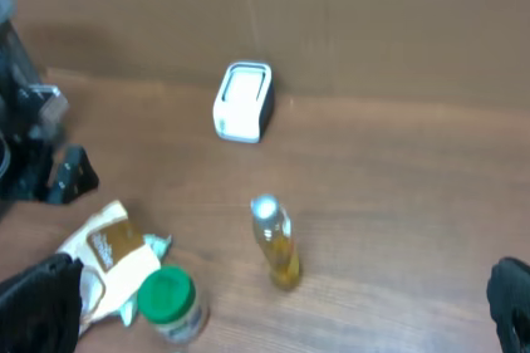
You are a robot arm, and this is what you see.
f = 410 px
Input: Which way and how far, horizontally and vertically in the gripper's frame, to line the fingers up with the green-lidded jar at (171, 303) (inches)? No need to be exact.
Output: left by 6 in, down by 12 in
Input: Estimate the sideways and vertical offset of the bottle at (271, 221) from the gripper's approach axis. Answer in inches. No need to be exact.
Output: left by 1 in, down by 8 in
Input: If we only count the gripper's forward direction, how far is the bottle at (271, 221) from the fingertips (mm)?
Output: roughly 297 mm
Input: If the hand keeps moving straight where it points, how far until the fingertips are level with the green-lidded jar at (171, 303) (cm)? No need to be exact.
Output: roughly 27 cm
